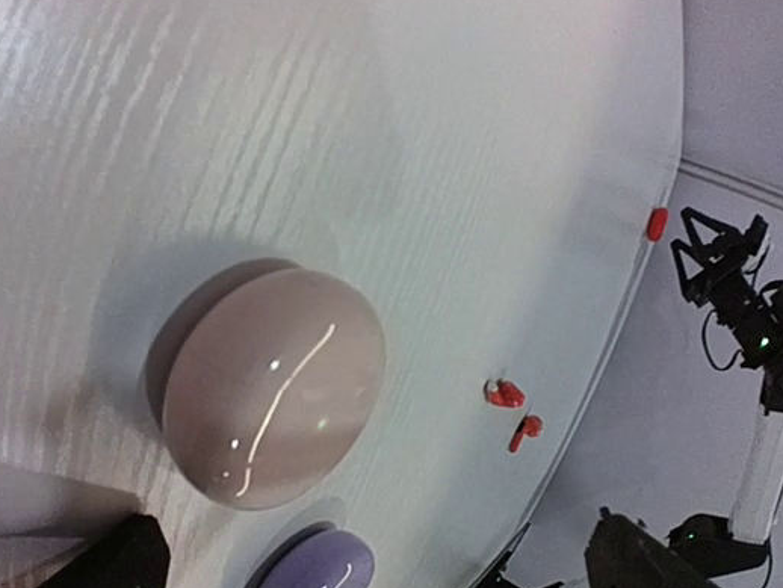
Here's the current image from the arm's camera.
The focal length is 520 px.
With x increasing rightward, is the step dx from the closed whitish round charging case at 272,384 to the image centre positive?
yes

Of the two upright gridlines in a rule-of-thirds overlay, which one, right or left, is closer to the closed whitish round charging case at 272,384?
left

